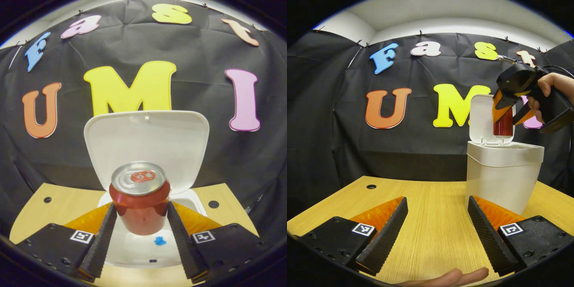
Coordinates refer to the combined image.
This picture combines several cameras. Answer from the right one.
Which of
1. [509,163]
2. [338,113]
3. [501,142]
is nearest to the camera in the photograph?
[509,163]

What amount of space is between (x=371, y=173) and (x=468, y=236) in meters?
0.66

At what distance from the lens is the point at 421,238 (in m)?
0.24

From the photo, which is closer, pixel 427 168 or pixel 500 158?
pixel 500 158

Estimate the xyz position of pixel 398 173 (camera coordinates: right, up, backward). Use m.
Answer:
(-0.184, -0.193, -0.696)

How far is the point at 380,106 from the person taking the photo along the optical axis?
68.7cm

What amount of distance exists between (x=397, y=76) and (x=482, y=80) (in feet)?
1.77

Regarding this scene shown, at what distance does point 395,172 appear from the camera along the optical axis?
696 mm

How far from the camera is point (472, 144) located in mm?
333

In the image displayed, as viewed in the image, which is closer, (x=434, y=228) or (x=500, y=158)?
(x=500, y=158)

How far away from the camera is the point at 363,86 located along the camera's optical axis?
26.70 inches

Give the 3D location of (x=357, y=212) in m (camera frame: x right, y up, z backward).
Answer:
(-0.257, -0.261, -0.320)

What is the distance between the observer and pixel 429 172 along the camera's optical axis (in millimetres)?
687

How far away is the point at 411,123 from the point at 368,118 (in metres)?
0.27

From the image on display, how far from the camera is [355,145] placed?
0.68 metres

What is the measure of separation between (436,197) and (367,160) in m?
0.47

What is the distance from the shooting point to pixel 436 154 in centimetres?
68.0
